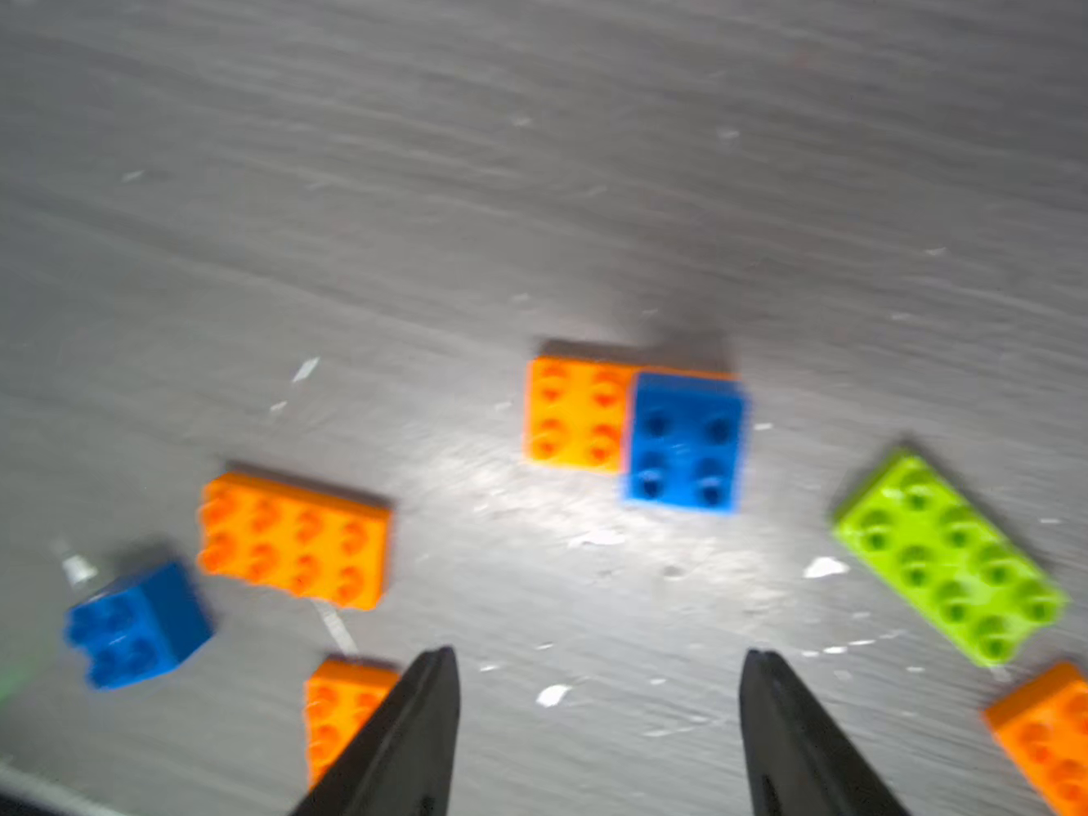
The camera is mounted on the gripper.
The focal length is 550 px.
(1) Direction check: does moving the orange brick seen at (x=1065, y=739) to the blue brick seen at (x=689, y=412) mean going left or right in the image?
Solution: left
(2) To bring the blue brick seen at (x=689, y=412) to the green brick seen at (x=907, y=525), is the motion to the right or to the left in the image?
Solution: right
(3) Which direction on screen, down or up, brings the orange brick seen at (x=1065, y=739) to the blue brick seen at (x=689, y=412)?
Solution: up
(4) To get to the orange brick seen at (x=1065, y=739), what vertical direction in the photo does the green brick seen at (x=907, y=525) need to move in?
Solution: down
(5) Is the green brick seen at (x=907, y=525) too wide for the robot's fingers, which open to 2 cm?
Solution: Yes.
